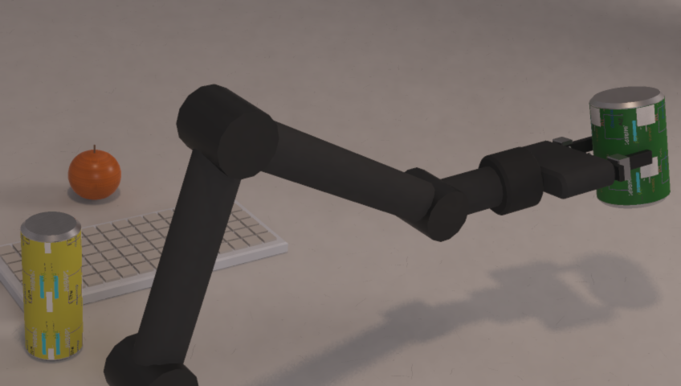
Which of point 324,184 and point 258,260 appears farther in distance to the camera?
point 258,260

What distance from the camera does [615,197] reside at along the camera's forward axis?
1.13m

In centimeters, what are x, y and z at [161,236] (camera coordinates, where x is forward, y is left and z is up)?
(123.8, 19.8, -4.8)

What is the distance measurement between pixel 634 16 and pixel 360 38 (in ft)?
2.03

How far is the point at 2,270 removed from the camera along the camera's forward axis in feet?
3.78

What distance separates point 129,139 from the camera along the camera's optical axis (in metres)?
1.50

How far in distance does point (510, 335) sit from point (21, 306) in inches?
19.48

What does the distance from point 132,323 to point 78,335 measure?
76 millimetres

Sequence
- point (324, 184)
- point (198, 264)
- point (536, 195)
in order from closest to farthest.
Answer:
point (198, 264) < point (324, 184) < point (536, 195)

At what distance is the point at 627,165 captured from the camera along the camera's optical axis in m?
1.08

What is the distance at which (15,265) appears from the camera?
1.16 metres

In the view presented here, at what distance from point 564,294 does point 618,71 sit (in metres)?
0.79

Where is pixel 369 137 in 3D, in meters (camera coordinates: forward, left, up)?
(1.577, -0.040, 0.079)

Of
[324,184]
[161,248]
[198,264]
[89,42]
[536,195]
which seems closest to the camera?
[198,264]

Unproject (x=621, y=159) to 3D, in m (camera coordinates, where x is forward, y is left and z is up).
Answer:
(1.074, -0.269, 0.032)

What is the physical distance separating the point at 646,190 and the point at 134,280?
0.53 meters

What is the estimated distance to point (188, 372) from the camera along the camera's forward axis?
850 millimetres

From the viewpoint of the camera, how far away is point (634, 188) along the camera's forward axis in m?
1.12

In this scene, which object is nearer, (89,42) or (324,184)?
(324,184)

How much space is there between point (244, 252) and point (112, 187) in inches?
7.89

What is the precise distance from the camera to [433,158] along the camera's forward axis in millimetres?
1533

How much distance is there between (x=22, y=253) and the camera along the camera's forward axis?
1.00 metres
